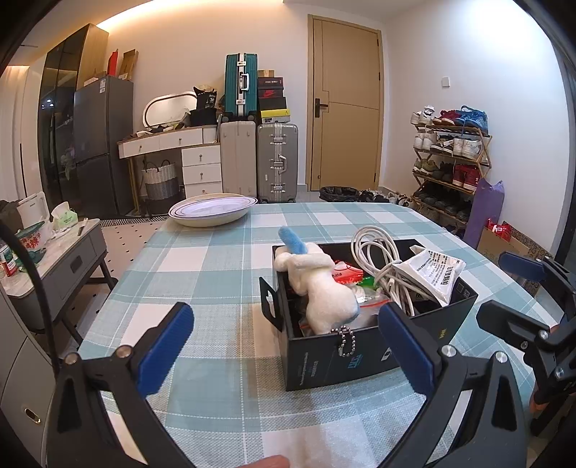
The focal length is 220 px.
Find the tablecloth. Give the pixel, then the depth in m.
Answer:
(216,288), 0.270 m

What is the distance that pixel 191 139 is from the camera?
5.218 feet

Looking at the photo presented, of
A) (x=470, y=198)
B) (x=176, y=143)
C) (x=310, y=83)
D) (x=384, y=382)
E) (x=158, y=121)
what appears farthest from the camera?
(x=310, y=83)

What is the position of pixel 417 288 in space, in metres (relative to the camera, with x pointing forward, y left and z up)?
(0.163, -0.112, -0.042)

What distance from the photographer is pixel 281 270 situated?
177 millimetres

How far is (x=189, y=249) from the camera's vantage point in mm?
360

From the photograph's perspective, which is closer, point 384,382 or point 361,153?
point 384,382

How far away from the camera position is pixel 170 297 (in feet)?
0.81

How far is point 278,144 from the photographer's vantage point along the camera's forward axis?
1.71 meters

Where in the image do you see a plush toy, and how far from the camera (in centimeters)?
(324, 288), 15.0 centimeters

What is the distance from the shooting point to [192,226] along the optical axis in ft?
1.41

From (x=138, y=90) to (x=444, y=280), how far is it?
276.2 cm

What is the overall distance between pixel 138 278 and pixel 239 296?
16.6 cm

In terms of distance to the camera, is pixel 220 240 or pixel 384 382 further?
pixel 220 240

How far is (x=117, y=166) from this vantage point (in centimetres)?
156.4

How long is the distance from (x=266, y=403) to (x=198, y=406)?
0.06 m

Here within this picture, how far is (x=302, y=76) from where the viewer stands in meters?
1.86

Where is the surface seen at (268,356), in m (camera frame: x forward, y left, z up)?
(0.183, 0.017, -0.108)

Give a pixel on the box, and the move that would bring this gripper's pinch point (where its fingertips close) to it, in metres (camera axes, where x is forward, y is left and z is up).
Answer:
[364,346], offset (0.001, -0.053, -0.038)

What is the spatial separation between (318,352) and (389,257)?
0.12 meters
